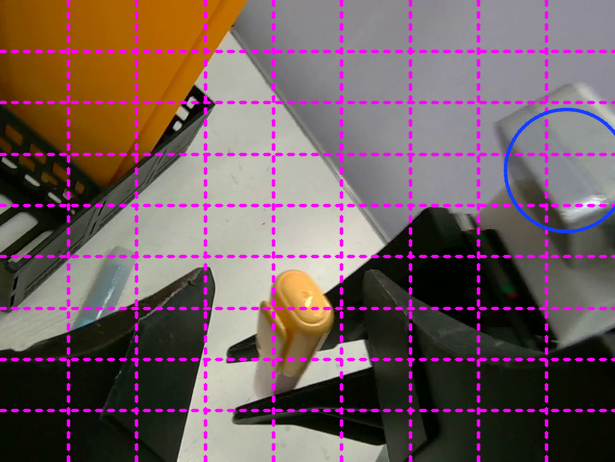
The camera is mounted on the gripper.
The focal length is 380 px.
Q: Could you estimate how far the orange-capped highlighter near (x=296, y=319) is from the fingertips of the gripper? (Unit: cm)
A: 3.7 centimeters
